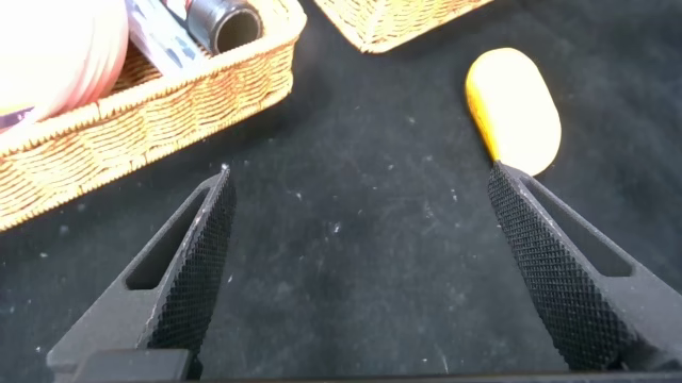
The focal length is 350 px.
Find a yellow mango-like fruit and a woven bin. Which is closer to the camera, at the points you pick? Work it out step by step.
Yellow mango-like fruit: pixel (513, 107), depth ~ 27.1 cm
Woven bin: pixel (96, 143), depth ~ 19.1 cm
Compare the depths: 19.1 < 27.1
Answer: woven bin
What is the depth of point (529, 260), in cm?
9.5
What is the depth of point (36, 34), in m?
0.19
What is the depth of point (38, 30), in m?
0.19
